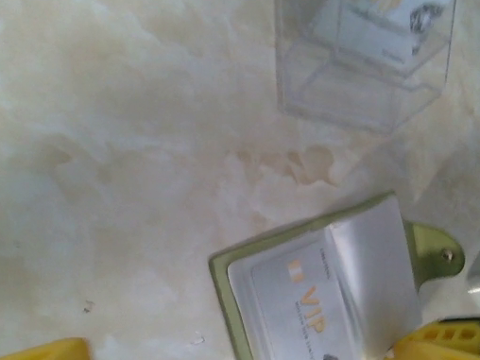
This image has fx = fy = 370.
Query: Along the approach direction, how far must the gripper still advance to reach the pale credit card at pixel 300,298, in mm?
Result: 102 mm in the pointing direction.
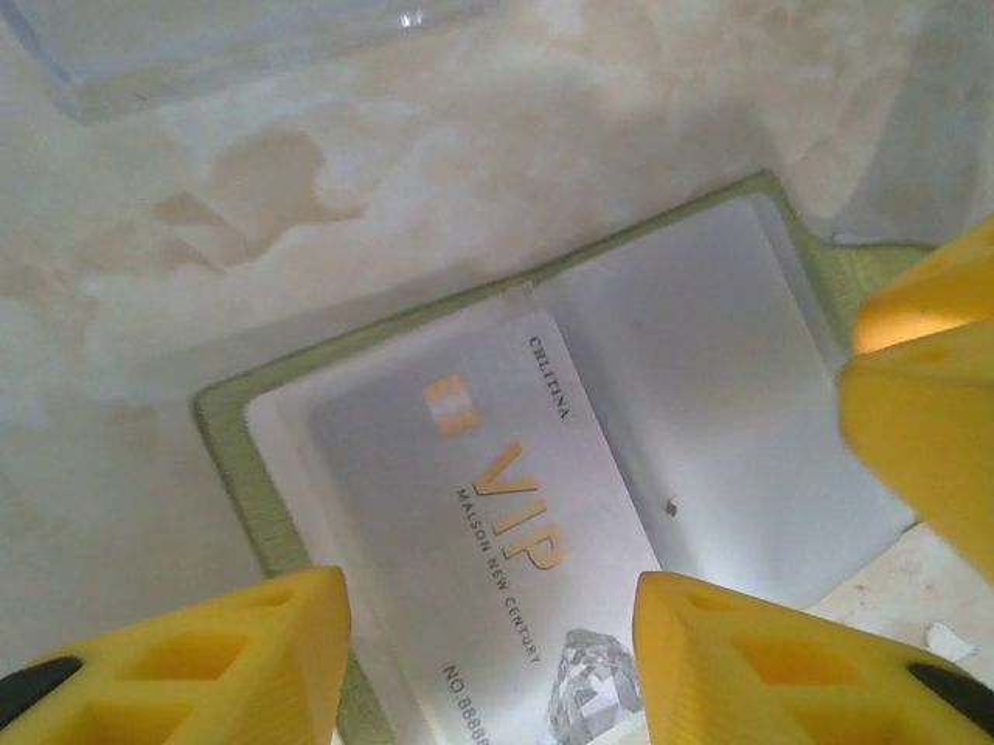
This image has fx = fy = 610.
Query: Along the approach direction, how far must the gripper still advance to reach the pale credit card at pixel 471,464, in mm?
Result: 35 mm in the pointing direction.
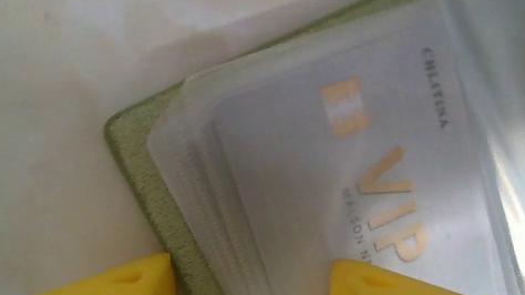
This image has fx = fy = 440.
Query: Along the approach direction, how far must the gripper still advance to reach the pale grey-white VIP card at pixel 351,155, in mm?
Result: 13 mm in the pointing direction.
